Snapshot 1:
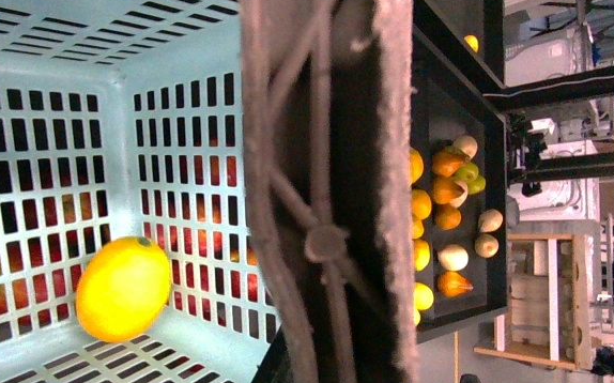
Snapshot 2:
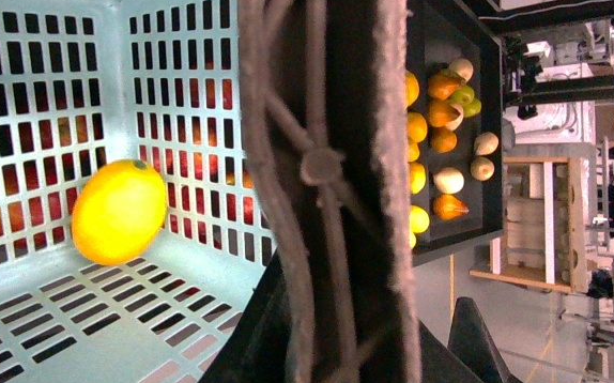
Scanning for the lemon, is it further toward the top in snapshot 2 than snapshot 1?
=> yes
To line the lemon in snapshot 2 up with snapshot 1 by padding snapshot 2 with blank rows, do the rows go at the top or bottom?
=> top
